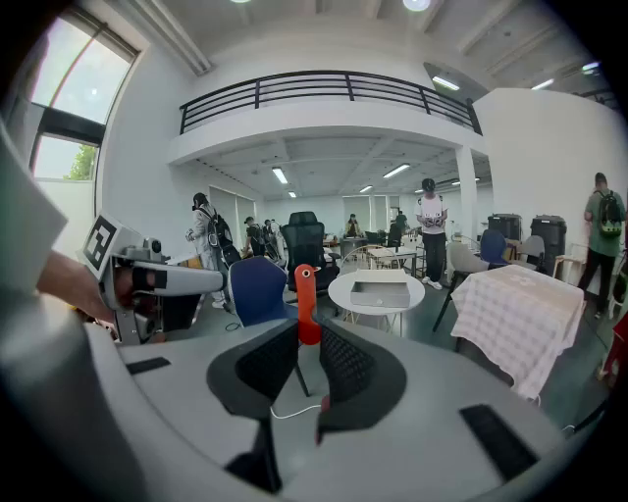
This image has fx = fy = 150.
Operator: Looking at this photo, what's the depth of pixel (x=195, y=185), in centimeters?
Robot: 255 cm
Operator: Looking at this photo, what's the depth of pixel (x=284, y=204), in centimeters?
Robot: 525 cm
Operator: Looking at this photo, what's the depth of pixel (x=191, y=217), in centimeters?
Robot: 254 cm
Operator: Looking at this photo, what's the depth of pixel (x=273, y=126), in centimeters?
Robot: 171 cm
